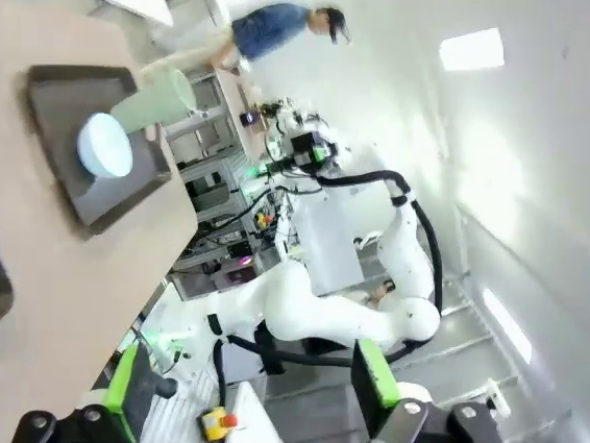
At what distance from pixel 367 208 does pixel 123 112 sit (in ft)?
13.465

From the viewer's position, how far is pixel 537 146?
2.108 metres

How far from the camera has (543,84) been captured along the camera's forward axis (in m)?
1.838

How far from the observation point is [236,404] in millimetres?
1072

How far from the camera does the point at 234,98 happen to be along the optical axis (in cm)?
229.7

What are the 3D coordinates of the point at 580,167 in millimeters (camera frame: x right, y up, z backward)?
(1623, 326, -1711)

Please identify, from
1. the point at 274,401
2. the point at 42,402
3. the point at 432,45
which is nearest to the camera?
the point at 42,402

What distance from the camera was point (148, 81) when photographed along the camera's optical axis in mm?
2486

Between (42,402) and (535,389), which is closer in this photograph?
(42,402)

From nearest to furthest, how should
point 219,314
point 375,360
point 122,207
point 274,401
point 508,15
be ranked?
point 375,360, point 122,207, point 219,314, point 508,15, point 274,401

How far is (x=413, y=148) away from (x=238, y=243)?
3023 millimetres

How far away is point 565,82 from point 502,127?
2.834 feet

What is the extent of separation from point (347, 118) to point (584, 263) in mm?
3433

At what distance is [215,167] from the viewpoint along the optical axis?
2.386m

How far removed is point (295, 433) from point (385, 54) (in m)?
4.297

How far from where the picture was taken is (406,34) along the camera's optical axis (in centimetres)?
377.8

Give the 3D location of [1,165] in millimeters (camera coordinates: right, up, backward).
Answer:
(-373, 77, -378)

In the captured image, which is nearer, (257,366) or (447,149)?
(257,366)

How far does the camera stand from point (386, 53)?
425.8cm

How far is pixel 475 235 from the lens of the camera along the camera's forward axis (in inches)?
135.17

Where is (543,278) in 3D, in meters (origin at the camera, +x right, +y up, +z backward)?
(1.818, -0.395, -2.329)

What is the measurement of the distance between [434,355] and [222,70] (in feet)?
10.069

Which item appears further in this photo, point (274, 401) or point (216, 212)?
point (274, 401)
